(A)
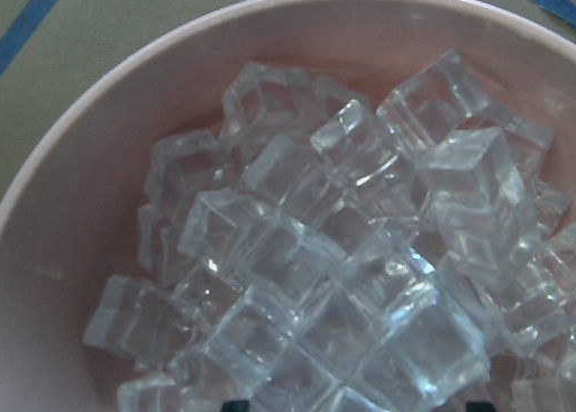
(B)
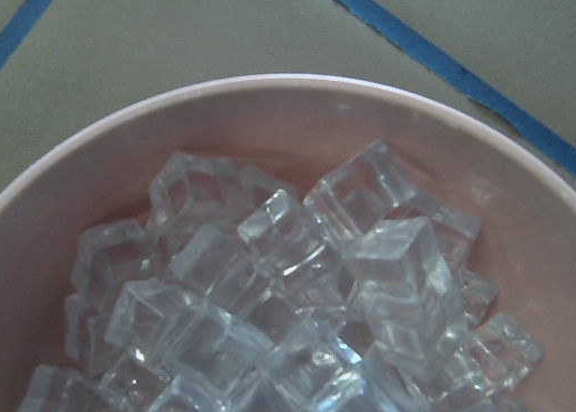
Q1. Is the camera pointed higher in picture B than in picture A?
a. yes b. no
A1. a

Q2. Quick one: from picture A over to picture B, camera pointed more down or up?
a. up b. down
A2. a

